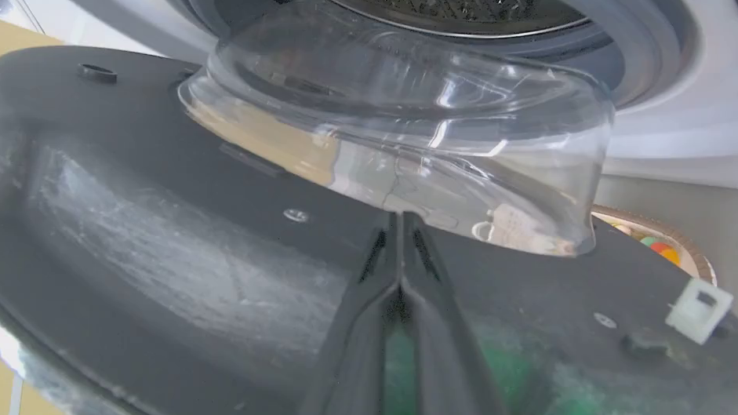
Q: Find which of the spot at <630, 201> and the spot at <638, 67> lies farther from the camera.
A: spot at <630, 201>
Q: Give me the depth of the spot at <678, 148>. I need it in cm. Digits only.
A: 30.9
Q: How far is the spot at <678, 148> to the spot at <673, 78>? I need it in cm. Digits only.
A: 12.8
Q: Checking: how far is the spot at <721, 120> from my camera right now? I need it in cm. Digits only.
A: 24.4
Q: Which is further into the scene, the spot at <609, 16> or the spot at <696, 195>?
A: spot at <696, 195>
